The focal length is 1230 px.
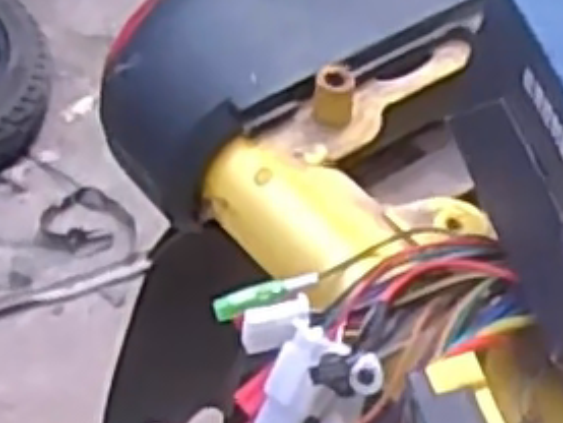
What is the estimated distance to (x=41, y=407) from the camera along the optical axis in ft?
3.47

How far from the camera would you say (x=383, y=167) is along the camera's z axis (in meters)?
0.49

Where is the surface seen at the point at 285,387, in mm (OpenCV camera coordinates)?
(1, 54, 377)

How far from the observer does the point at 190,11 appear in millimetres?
467

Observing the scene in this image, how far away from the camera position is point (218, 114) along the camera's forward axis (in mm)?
437

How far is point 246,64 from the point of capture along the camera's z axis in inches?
17.65

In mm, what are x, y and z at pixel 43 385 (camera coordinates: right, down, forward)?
(-207, 151, 1070)

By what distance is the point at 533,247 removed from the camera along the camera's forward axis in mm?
352

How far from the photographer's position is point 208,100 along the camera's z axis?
43.8cm

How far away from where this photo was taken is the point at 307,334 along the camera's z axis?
38.0cm

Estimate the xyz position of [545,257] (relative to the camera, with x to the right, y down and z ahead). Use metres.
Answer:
(0.074, 0.013, 0.345)

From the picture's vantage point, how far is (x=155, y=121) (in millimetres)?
437
